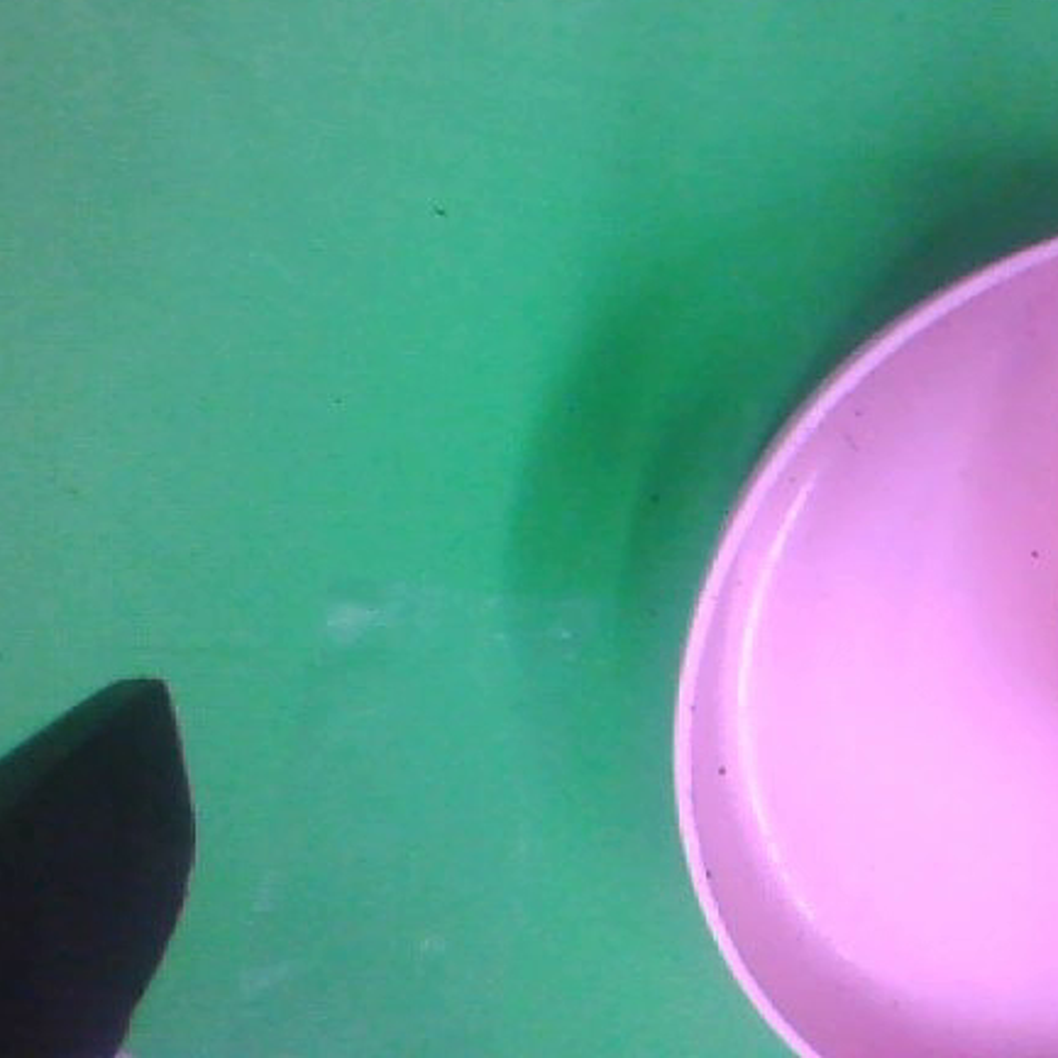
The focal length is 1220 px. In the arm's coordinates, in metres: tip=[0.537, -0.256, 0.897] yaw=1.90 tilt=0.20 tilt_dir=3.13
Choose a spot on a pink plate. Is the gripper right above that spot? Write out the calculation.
Pink plate: pixel (917, 893)
Going straight down, the gripper lands at: (565, 473)
Error right in the image ~ 0.077 m
Error up in the image ~ -0.094 m
Image right, in the arm's axes = (cos(yaw), sin(yaw)) = (cos(1.90), sin(1.90)) = (-0.323, 0.946)
Image up, in the arm's axes = (-sin(yaw), cos(yaw)) = (-0.946, -0.323)
Move = error right * image right + error up * image up = 0.077 * (-0.323, 0.946) + (-0.094) * (-0.946, -0.323) = (0.064, 0.103) m
New position = tip + move = (0.537, -0.256) + (0.064, 0.103) = (0.601, -0.153) m
Length of the move = sqrt(0.064**2 + 0.103**2) = 0.121 m
Lined up (within 0.02 m)? 0.121 >= 0.02, so no
